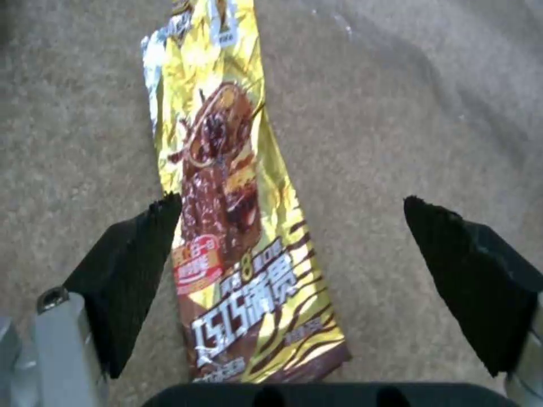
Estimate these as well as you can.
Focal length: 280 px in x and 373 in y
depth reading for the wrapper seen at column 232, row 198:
16.4 cm
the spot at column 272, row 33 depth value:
23.7 cm
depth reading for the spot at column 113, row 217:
15.2 cm
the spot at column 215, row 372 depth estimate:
13.6 cm
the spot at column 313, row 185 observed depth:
19.3 cm
